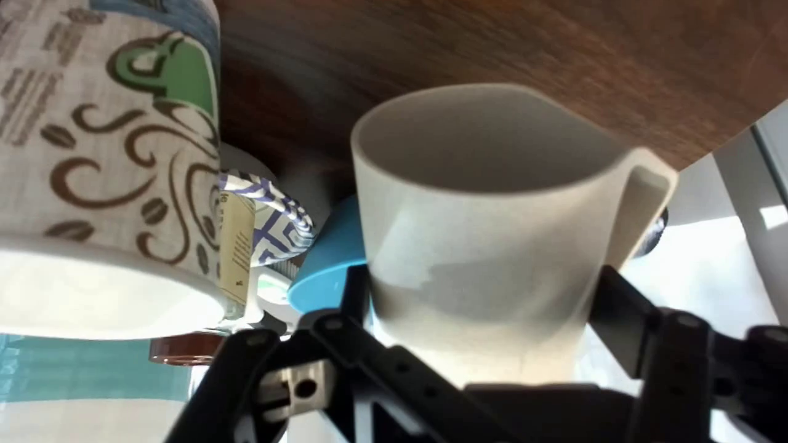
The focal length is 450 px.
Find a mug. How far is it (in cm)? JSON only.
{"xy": [510, 200], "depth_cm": 10.9}
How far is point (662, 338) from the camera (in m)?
0.108
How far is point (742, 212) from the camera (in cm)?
155.3
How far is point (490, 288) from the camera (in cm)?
12.7
